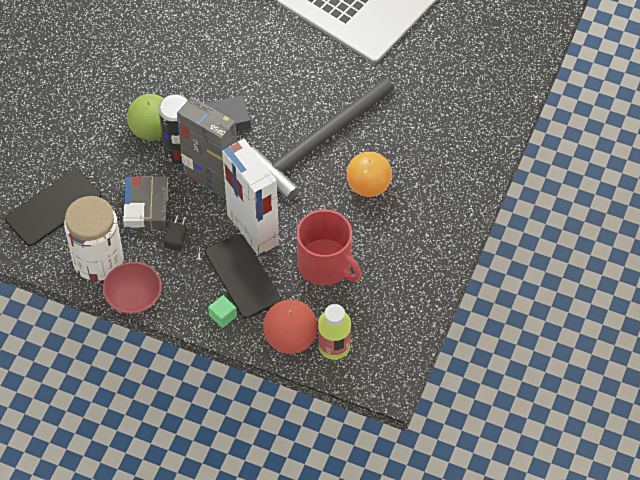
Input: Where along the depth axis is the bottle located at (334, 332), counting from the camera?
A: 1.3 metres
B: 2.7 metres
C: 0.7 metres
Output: B: 2.7 metres
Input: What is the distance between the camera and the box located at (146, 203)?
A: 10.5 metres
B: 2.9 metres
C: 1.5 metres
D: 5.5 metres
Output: B: 2.9 metres
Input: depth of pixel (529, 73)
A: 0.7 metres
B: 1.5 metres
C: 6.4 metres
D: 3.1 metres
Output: D: 3.1 metres
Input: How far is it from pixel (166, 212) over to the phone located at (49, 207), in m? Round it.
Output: 0.2 metres
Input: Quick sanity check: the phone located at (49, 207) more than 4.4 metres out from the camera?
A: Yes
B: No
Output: B: No
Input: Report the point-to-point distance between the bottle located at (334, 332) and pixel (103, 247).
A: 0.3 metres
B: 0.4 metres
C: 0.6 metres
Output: B: 0.4 metres
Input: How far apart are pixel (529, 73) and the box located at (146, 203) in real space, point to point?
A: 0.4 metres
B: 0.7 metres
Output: B: 0.7 metres
